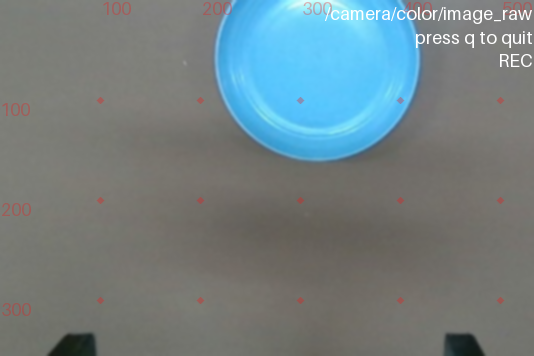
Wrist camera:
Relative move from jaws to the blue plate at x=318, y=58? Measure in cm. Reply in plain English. 1.9 cm to the right, 8.9 cm up and 43.2 cm forward, relative to the hand.
